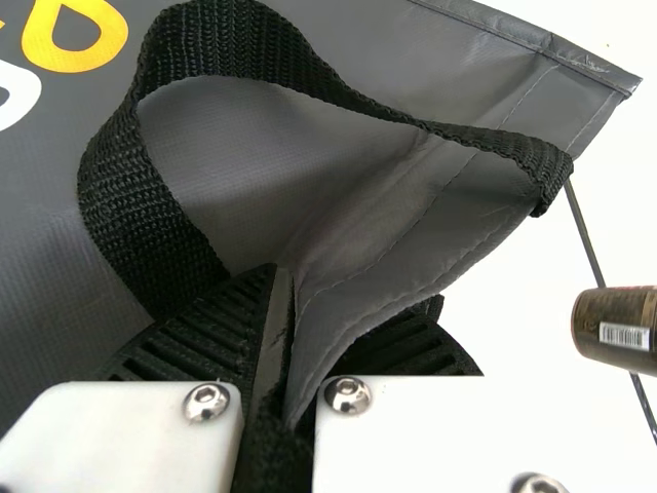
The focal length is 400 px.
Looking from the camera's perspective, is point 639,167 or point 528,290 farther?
point 639,167

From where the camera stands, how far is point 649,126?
0.629 meters

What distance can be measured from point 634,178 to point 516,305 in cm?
33.5

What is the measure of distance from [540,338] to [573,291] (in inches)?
3.29

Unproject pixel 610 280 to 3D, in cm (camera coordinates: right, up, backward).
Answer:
(35.6, -5.1, -50.0)

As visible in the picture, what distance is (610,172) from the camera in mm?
554

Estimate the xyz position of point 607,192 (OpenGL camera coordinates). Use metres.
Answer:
(0.379, 0.065, -0.539)

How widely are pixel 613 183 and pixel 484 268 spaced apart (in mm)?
297

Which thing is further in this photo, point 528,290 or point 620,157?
point 620,157

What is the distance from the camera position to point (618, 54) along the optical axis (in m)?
0.640

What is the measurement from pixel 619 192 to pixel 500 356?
1.107 feet

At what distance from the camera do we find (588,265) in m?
0.488

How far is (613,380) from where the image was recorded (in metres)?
0.458

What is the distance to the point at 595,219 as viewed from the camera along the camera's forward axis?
0.514 meters

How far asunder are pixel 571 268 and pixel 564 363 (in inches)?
4.43

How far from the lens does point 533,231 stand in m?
0.455

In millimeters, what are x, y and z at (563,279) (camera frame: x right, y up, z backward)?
(272, -46, -461)

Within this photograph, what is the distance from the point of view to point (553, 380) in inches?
16.47

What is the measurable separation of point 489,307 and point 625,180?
0.345m

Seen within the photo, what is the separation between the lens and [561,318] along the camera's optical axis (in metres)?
0.443
